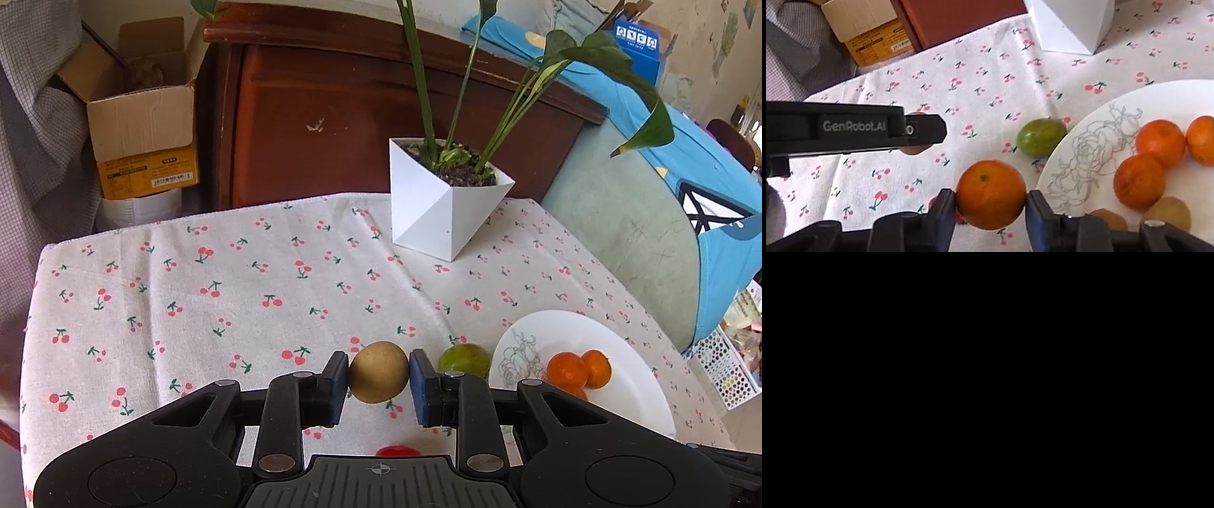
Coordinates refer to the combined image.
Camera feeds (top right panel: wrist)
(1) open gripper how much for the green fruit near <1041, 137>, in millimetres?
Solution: Approximately 27 mm.
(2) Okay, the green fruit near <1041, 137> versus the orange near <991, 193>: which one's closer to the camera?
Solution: It's the orange.
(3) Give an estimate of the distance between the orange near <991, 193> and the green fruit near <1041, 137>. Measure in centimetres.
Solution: Approximately 12.3 cm.
